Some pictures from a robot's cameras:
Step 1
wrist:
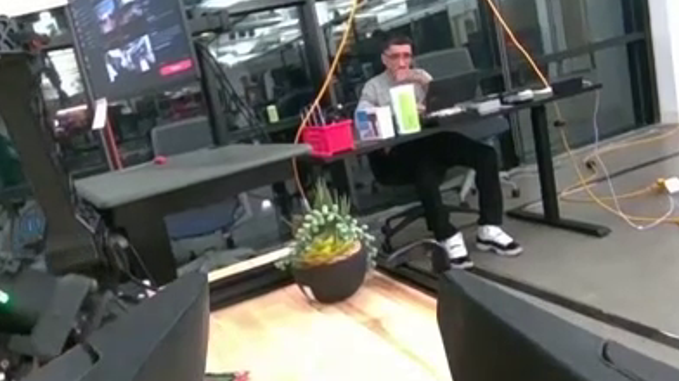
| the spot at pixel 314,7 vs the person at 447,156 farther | the spot at pixel 314,7 |
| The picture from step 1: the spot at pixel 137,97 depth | 1.3m |
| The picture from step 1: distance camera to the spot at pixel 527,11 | 4.8m |
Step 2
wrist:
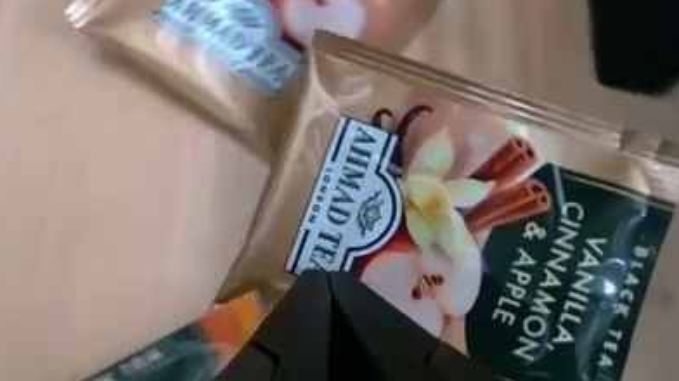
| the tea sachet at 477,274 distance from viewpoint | 0.1m |
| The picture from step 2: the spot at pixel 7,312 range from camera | 0.1m |
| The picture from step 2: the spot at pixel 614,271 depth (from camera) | 0.1m |
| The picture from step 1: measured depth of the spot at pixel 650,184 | 3.8m |
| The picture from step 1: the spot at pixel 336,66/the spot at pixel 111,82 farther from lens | the spot at pixel 336,66 |
